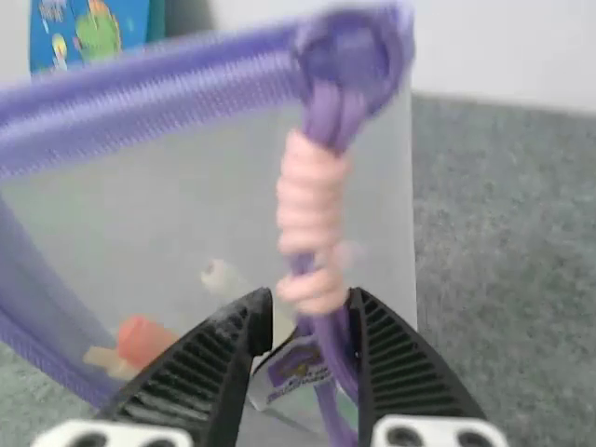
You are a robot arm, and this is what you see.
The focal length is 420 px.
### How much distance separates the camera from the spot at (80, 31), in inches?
From the viewpoint of this photo, the spot at (80, 31) is 18.8 inches away.

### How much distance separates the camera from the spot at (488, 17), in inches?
From the viewpoint of this photo, the spot at (488, 17) is 14.6 inches away.

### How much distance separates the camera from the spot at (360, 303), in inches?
From the viewpoint of this photo, the spot at (360, 303) is 4.6 inches away.

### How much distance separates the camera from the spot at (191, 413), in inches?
From the viewpoint of this photo, the spot at (191, 413) is 3.1 inches away.

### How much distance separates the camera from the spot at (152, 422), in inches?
From the viewpoint of this photo, the spot at (152, 422) is 3.0 inches away.

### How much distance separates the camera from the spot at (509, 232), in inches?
From the viewpoint of this photo, the spot at (509, 232) is 12.0 inches away.

